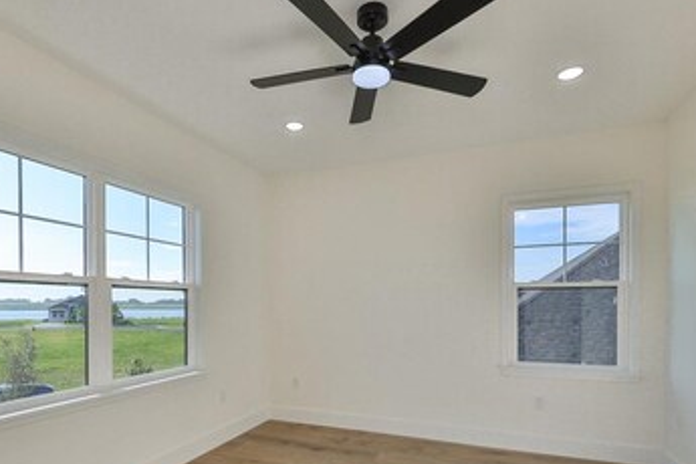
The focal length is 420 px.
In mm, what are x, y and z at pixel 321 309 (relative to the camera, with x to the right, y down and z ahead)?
(-299, 871, 4273)

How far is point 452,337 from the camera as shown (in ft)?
12.4

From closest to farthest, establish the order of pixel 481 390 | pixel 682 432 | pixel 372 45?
pixel 372 45 → pixel 682 432 → pixel 481 390

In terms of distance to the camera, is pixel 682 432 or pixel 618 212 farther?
pixel 618 212

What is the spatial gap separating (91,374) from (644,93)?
405 cm

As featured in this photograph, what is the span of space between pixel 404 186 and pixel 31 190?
118 inches

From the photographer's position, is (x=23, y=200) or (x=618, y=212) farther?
(x=618, y=212)

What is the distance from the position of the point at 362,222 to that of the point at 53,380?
2.92 meters

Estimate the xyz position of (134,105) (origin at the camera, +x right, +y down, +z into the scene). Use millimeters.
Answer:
(-1492, -809, 3000)

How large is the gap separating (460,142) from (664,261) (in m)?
1.84

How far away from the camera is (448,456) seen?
3201mm

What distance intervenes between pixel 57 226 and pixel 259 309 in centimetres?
221

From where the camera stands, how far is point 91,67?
2.59 meters

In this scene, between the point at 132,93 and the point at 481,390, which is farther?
the point at 481,390

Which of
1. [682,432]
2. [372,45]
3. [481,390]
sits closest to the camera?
[372,45]

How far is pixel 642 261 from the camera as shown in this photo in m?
3.44

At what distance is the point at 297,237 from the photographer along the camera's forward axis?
14.7 feet

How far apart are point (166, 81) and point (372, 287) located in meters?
2.45

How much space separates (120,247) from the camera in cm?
281

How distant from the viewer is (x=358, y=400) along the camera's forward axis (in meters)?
3.97

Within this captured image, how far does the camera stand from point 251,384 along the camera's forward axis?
399cm

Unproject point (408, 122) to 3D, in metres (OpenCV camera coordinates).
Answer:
(0.43, -0.76, 3.45)

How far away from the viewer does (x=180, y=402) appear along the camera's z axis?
9.93 feet
